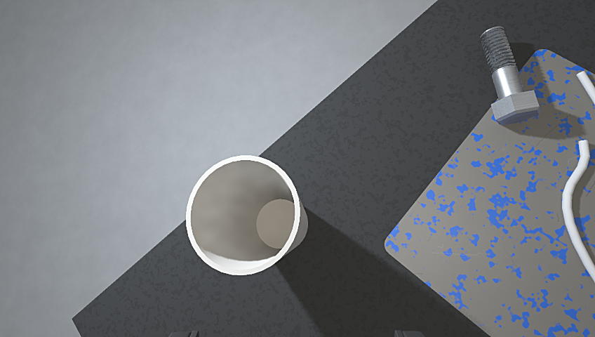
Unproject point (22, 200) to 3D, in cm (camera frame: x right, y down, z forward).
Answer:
(-90.3, 10.5, 108.8)

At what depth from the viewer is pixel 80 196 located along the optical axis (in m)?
1.053

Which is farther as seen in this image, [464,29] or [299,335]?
[464,29]

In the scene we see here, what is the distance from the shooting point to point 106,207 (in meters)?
1.029

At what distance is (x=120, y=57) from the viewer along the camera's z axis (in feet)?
3.766

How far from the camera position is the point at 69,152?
1.098m

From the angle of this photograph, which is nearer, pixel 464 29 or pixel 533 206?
pixel 533 206

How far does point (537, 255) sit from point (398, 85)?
187 millimetres

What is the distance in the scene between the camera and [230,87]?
1.047 metres

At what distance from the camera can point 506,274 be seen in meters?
0.269

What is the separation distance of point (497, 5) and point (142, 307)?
1.465 feet

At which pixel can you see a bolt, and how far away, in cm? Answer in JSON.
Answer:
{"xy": [507, 80], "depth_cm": 27.8}

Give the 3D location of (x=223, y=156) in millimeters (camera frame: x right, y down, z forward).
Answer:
(-223, -37, 999)

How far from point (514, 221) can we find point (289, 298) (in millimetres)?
202

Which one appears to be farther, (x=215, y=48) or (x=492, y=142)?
(x=215, y=48)

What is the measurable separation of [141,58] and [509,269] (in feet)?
3.949

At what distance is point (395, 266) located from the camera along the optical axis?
285 mm

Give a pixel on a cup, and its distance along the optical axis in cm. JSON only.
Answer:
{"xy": [245, 215], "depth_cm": 28.6}

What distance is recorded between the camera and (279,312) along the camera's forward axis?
11.53 inches
